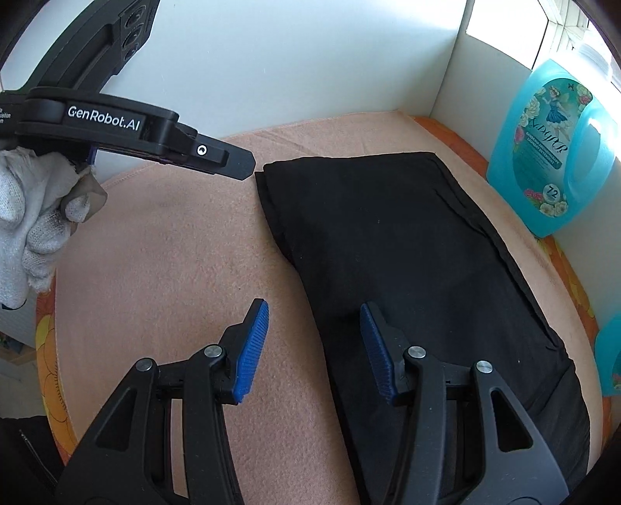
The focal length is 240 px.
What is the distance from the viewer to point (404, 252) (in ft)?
0.58

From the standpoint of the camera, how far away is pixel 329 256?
6.41 inches

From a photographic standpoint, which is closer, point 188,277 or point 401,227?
point 188,277

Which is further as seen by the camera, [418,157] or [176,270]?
[418,157]

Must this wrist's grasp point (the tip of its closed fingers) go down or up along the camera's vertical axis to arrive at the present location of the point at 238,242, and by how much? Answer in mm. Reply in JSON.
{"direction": "up", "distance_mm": 40}

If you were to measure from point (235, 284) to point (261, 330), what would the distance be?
59mm

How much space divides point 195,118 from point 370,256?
24.3 cm

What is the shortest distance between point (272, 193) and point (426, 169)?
17.7 centimetres

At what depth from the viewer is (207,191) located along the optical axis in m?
0.20

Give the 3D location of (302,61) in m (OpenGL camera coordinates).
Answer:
(-0.011, 0.222, -0.224)

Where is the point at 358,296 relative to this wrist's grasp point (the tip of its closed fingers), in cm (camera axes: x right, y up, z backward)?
(2.9, 0.5, -1.9)

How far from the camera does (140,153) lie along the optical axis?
81 millimetres

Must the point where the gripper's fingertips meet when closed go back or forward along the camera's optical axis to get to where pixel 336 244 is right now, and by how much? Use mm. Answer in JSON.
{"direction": "forward", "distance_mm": 40}

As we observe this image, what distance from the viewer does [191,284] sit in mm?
151

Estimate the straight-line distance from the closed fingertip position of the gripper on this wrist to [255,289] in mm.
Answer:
46

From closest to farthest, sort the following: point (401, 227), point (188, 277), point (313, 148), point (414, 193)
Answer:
point (188, 277) < point (401, 227) < point (414, 193) < point (313, 148)

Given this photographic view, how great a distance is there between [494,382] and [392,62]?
0.39m

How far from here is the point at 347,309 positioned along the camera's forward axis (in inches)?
5.61

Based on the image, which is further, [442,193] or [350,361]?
[442,193]

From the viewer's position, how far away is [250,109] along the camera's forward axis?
253 mm

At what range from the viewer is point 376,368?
8.4 centimetres

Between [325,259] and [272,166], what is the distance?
0.12 m

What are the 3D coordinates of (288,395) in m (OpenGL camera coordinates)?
(-0.013, -0.086, -0.119)

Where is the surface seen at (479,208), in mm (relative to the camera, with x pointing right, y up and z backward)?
(186, 42, -215)

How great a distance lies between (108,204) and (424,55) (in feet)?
1.60

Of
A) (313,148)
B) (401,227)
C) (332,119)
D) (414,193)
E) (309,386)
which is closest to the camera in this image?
(309,386)

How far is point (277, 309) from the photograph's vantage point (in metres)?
0.15
